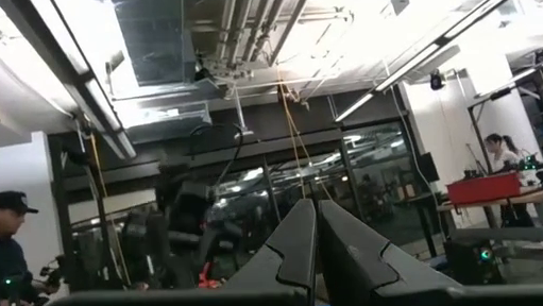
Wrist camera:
For this image, is the surface at (224, 79) less than 1.7 meters away from the camera?
A. No
B. Yes
A
How far is the surface at (385, 249) from where the picture was taken?
A. 0.03 meters
B. 0.07 meters
B
how far apart the surface at (385, 249) and the surface at (270, 107)
A. 2.80 meters
B. 5.31 meters
C. 1.47 meters
D. 10.08 meters
B
